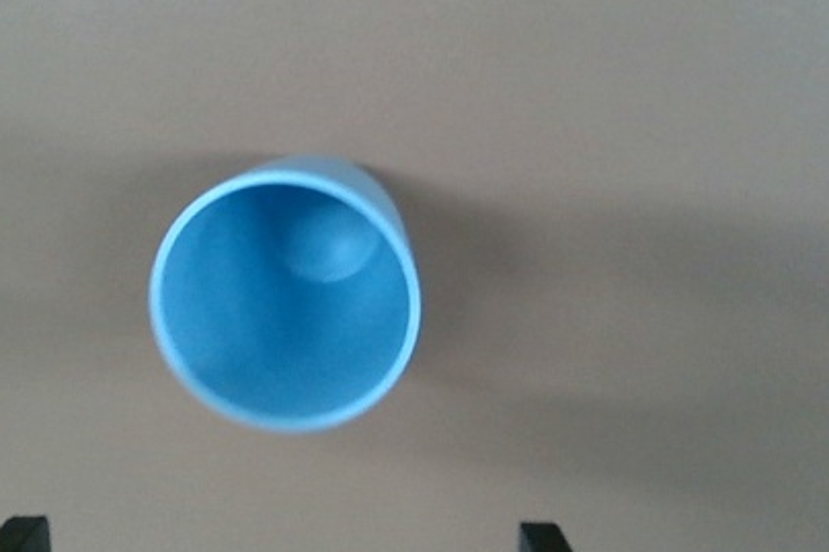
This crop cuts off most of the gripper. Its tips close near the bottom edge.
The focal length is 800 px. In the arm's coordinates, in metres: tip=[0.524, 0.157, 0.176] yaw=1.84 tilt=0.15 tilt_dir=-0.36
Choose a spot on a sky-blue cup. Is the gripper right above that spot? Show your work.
Sky-blue cup: at (286, 288)
Spot straight below the gripper: (334, 362)
Error right in the picture ≈ -0.025 m
Error up in the picture ≈ 0.008 m
Picture right, in the arm's axes = (cos(yaw), sin(yaw)) = (cos(1.84), sin(1.84)) = (-0.266, 0.964)
Picture up, in the arm's axes = (-sin(yaw), cos(yaw)) = (-0.964, -0.266)
Move = error right × picture right + error up × picture up = -0.025 × (-0.266, 0.964) + 0.008 × (-0.964, -0.266) = (-0.001, -0.026) m
Target = tip + move = (0.524, 0.157) + (-0.001, -0.026) = (0.523, 0.131) m
Length of the move = √((-0.001)² + (-0.026)²) = 0.026 m
Lined up (within 0.02 m)? 0.026 ≥ 0.02, so no
